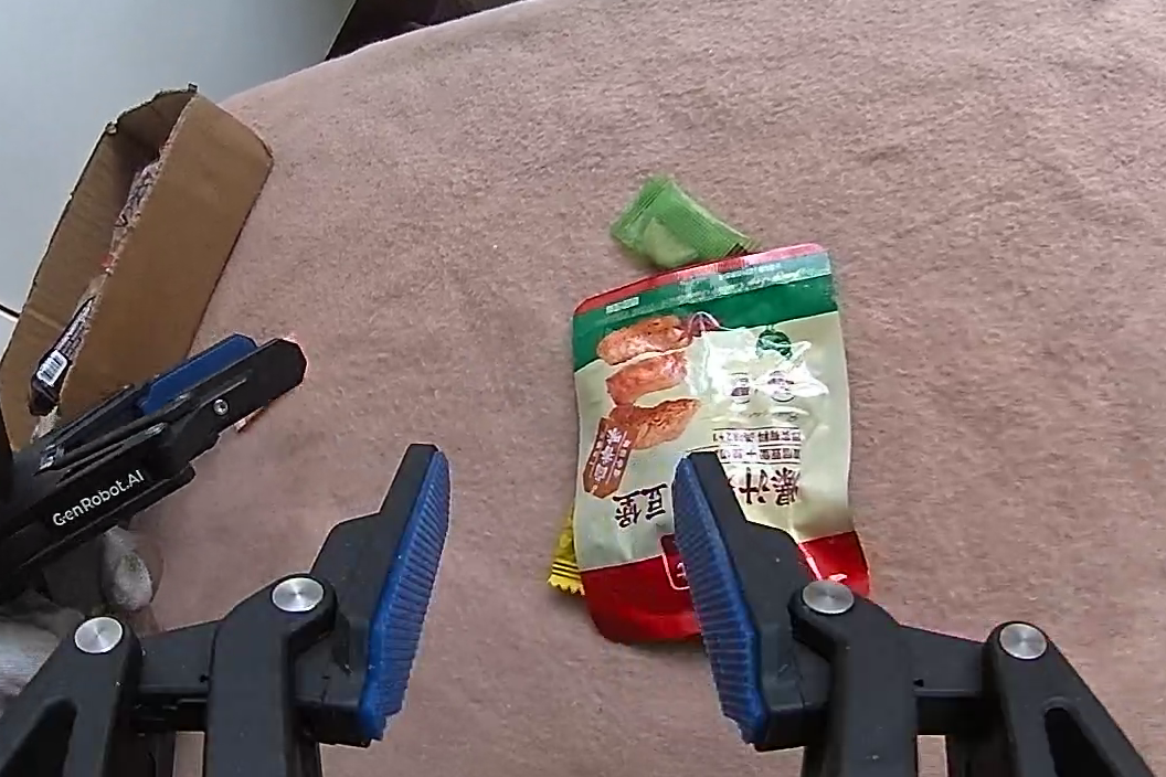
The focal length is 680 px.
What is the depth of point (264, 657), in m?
0.064
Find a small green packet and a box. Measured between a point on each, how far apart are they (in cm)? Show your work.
Small green packet: pixel (664, 226), depth ≈ 20.0 cm
Box: pixel (216, 161), depth ≈ 32.3 cm
Gap across the image ≈ 21.6 cm
Depth gap = 32.3 − 20.0 = 12.3 cm
Straight-line distance = √(gap across the image² + depth gap²) = √(21.6² + 12.3²) = 24.9 cm
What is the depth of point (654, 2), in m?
0.248
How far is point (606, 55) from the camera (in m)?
0.250
